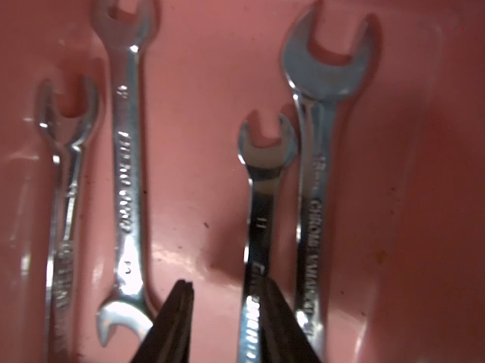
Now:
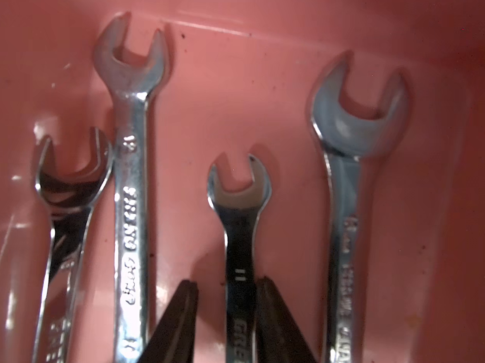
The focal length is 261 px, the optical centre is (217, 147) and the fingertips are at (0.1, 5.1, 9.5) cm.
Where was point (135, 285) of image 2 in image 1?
[131, 216]
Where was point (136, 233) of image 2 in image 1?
[130, 171]
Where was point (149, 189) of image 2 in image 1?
[141, 133]
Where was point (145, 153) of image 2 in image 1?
[137, 101]
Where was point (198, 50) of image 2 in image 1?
[184, 6]
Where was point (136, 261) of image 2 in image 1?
[132, 195]
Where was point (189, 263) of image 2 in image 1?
[181, 199]
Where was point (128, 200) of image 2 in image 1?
[123, 142]
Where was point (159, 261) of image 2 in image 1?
[152, 197]
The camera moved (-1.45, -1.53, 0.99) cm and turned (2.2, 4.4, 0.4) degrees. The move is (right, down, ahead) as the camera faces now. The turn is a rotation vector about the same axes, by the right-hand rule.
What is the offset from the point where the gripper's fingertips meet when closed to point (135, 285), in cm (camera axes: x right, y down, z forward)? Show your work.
In image 1: (131, 216)
Lens distortion: small
With the camera's turn undone = (131, 216) rotated by (-2.2, -4.4, -0.4) degrees = (108, 230)
Shift in y = 230 - 285 = -55 px
Pixels from centre = 230 - 147 = 83 px
Depth = (focal length * move down - pixels from centre * move ahead) / shift = (261 * (-1.53) - 83 * 0.99) / (-55) = (-399.33 - 82.17) / (-55) = -481.5 / (-55) = 8.8 cm
Right of the camera ~ -2.8 cm
Down from the camera ~ 4.3 cm
From the fingertips = (right, down, depth) - fingertips = (-2.8, 4.3, 8.8) - (0.1, 5.1, 9.5) = (-2.9, -0.8, -0.7) cm
Between the fingers? maybe
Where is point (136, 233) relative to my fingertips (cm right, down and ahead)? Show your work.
In image 1: (130, 171)
Lens distortion: small
With the camera's turn undone = (130, 171) rotated by (-2.2, -4.4, -0.4) degrees = (107, 183)
Shift in y = 183 - 233 = -50 px
Pixels from centre = 183 - 147 = 36 px
Depth = (focal length * move down - pixels from centre * move ahead) / shift = (261 * (-1.53) - 36 * 0.99) / (-50) = (-399.33 - 35.64) / (-50) = -434.97 / (-50) = 8.7 cm
Right of the camera ~ -2.7 cm
Down from the camera ~ 2.7 cm
From the fingertips = (right, down, depth) - fingertips = (-2.7, 2.7, 8.7) - (0.1, 5.1, 9.5) = (-2.8, -2.4, -0.8) cm
Between the fingers? no
